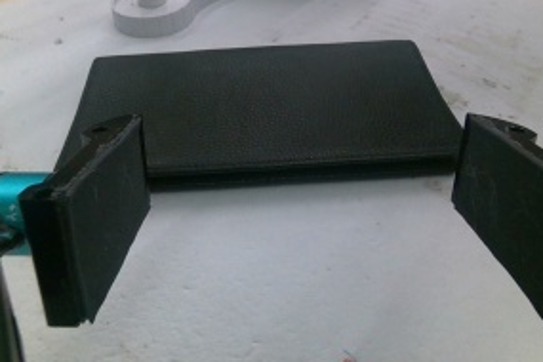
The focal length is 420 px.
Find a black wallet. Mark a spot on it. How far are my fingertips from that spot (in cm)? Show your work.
Where the fingertips would meet: pixel (300, 160), depth ≈ 11.4 cm
Black wallet: pixel (311, 111), depth ≈ 20.8 cm
Ahead = object depth − fingertip depth = 20.8 − 11.4 = 9.4 cm
Right of the fingertips ≈ 1.4 cm
Down from the fingertips ≈ -1.9 cm
Straight-line distance = √(ahead² + right² + down²) = √(9.4² + 1.4² + (-1.9)²) = 9.7 cm
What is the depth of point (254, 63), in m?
0.236
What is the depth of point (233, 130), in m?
0.200
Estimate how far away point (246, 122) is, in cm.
20.3
